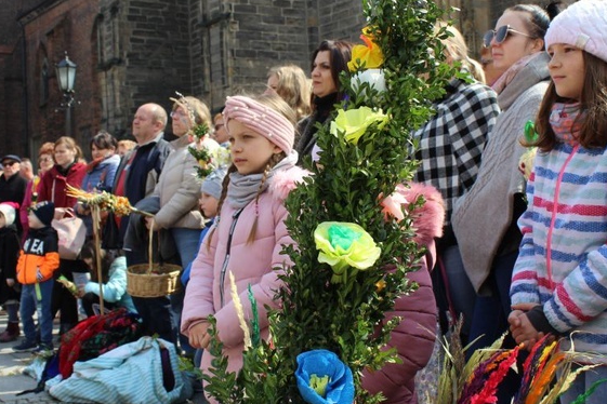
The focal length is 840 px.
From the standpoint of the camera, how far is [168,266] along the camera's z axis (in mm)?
6466

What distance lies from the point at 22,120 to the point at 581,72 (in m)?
40.9

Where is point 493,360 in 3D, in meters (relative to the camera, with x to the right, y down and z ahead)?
(0.35, 0.29, 1.55)

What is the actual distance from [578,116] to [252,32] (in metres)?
16.7

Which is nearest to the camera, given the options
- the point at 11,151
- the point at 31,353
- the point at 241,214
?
the point at 241,214

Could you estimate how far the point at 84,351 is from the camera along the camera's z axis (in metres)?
6.71

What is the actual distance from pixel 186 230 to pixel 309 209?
517 cm

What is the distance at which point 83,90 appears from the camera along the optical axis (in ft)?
103

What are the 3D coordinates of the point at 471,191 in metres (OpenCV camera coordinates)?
(0.78, -0.05, 3.88)

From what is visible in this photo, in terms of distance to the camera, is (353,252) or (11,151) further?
(11,151)

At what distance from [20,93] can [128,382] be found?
37.6 meters

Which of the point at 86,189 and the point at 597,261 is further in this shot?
the point at 86,189

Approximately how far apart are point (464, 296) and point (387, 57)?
2.35 m

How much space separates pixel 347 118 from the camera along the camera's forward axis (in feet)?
6.21

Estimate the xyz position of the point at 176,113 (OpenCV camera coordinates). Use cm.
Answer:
(-110, -77, 730)

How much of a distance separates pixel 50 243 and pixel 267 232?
577 centimetres

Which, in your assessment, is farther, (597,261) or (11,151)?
(11,151)

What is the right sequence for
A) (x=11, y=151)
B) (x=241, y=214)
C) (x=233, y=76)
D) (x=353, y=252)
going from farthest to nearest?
(x=11, y=151), (x=233, y=76), (x=241, y=214), (x=353, y=252)

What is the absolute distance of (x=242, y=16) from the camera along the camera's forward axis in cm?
1885

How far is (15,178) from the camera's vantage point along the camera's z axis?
1184cm

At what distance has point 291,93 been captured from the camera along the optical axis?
5.83 meters

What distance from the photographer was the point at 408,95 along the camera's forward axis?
1.92m

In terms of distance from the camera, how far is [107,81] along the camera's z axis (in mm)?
21669
